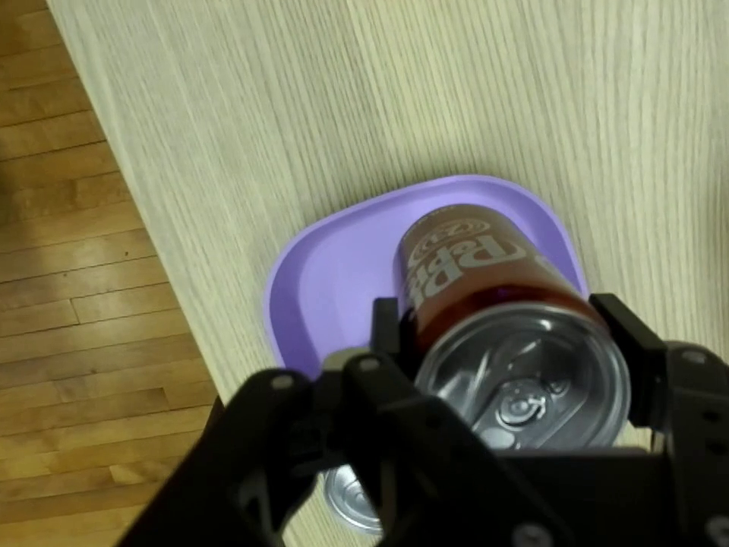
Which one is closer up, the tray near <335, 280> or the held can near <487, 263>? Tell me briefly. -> Closer: the held can
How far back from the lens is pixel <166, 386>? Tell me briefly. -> Somewhere near 1.293 m.
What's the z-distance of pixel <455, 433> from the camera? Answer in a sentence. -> The camera is 0.093 m from pixel <455, 433>.
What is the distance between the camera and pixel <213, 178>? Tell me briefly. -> Close to 0.343 m.
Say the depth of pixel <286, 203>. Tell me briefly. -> Maybe 0.344 m.
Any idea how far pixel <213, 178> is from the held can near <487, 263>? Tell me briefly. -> Estimated: 0.233 m.
